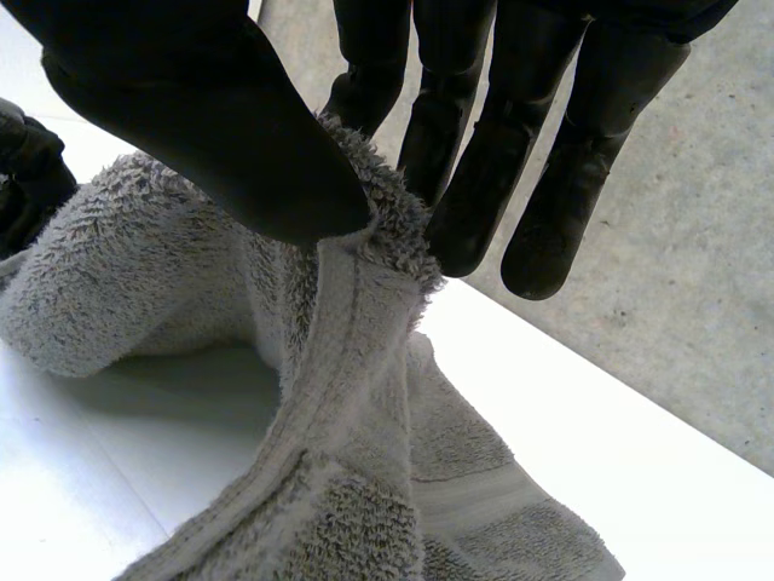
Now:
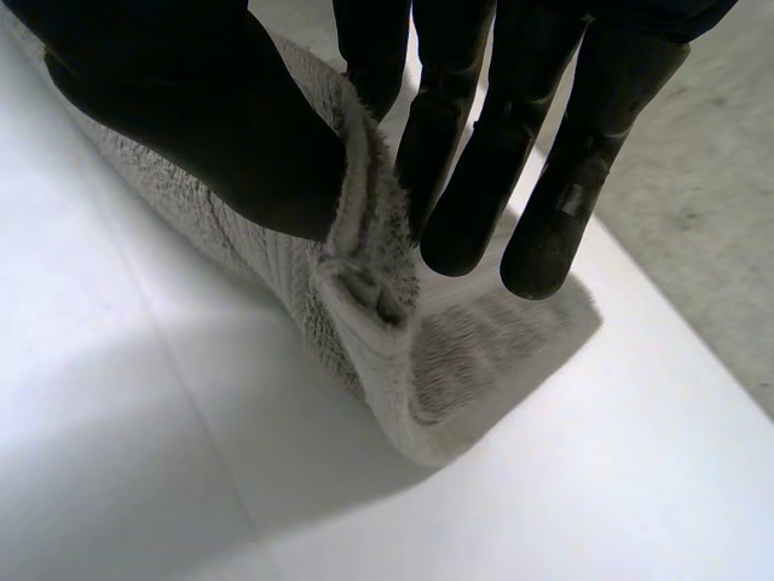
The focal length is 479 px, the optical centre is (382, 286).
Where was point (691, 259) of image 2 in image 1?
[638, 349]
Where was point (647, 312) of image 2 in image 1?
[621, 410]
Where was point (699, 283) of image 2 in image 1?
[653, 368]
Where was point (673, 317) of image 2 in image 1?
[644, 405]
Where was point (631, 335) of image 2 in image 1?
[615, 440]
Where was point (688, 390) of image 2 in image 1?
[684, 474]
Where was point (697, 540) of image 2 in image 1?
out of view
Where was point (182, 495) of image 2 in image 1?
out of view
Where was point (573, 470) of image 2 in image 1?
out of view
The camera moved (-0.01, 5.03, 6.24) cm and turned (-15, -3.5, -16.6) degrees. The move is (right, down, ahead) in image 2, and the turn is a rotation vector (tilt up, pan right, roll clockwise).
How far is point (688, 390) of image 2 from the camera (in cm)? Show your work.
Match in image 1: (684, 474)
Lens distortion: small
With the camera's turn undone = (684, 474) rotated by (15, 3.5, 16.6) degrees = (651, 422)
Parallax in x = 651 - 688 = -37 px
Pixels from centre = 651 - 382 = 269 px
Depth = (focal length × move right - pixels from centre × move ahead) / parallax = (479 × (-0.01) - 269 × 6.24) / (-37) = (-4.79 - 1678.56) / (-37) = -1683.35 / (-37) = 45.5 cm
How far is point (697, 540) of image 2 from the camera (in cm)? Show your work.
Match in image 1: out of view, so can't triangulate
Depth by eye ≈ 34.2 cm
